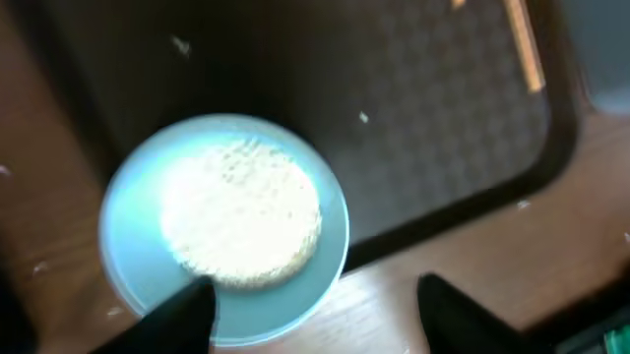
What is the lateral distance, with direction, from the gripper tips to the round bowl @ (226, 221) in cm? 5.3 cm left
How far does the hand need to go straight ahead to be even with the round bowl @ (226, 221) in cm? 8.7 cm
